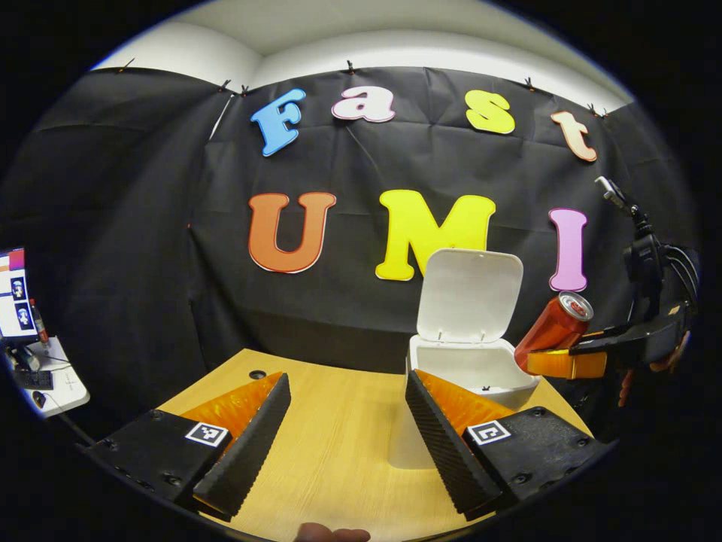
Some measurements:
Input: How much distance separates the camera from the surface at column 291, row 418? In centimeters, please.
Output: 48.6
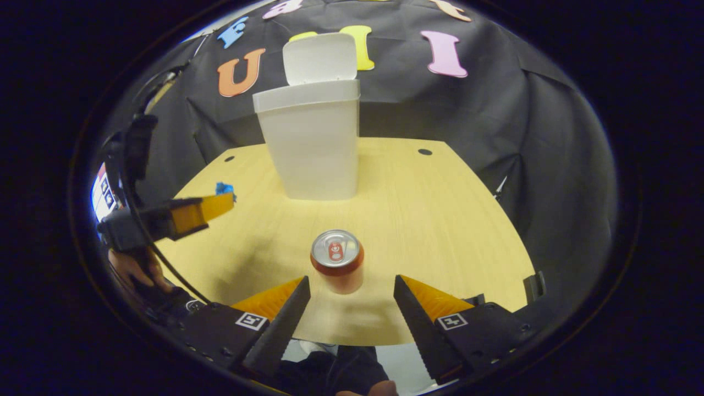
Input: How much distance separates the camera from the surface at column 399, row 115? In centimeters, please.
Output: 60.4
